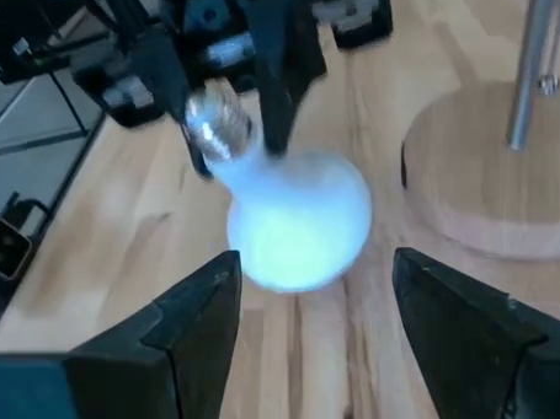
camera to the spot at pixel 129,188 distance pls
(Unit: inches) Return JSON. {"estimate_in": 16.5}
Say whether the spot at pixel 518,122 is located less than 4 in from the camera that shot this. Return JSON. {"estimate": false}
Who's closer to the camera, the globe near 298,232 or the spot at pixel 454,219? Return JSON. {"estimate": "globe near 298,232"}
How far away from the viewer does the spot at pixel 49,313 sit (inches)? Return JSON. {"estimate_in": 12.8}
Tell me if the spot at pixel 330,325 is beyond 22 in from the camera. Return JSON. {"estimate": false}
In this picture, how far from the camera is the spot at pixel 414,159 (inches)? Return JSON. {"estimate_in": 10.6}
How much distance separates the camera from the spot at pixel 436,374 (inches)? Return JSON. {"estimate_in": 3.3}
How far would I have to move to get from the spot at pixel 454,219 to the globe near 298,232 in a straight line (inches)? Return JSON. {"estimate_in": 4.5}
